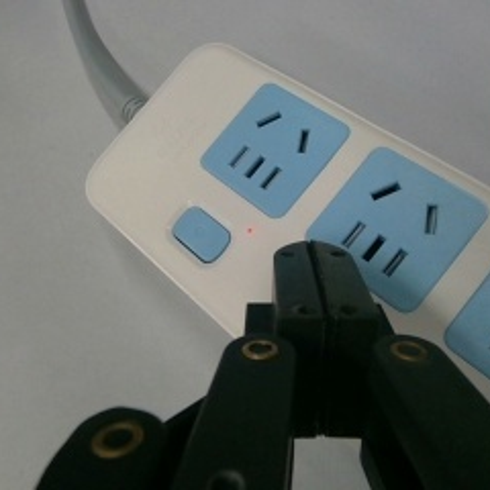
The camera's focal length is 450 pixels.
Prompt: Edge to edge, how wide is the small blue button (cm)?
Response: About 1.1 centimetres across.

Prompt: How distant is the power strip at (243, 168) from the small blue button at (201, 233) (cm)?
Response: My estimate is 2.3 centimetres.

